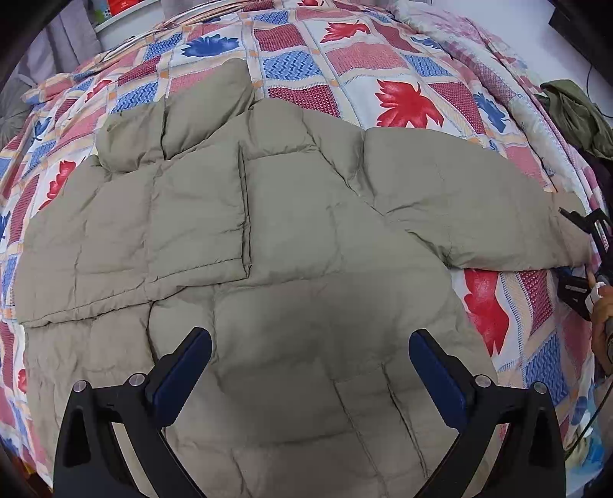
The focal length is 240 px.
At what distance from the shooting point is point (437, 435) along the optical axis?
0.127 meters

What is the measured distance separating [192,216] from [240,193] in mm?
46

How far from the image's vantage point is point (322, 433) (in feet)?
0.436

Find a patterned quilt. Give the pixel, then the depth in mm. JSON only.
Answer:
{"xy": [406, 104], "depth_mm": 258}

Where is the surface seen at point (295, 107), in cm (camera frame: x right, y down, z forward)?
(-1.5, -17.9, 23.1)

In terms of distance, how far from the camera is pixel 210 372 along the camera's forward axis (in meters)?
0.146

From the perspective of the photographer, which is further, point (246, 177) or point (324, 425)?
point (246, 177)

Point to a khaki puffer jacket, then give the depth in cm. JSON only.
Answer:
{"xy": [307, 238], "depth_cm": 18.1}

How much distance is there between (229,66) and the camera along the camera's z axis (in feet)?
0.634

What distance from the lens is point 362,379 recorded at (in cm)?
14.9

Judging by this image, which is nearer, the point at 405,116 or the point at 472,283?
the point at 472,283

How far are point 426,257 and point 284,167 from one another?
144 mm

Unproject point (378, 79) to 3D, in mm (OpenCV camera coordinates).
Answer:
(109, -285, 276)

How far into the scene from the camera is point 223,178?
196 mm

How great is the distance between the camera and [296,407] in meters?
0.139

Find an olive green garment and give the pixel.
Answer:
[575,111]

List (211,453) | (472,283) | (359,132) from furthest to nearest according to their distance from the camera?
(359,132)
(472,283)
(211,453)

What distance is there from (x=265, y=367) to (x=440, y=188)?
20.8cm

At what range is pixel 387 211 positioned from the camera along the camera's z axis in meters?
0.184

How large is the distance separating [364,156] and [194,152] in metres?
0.169
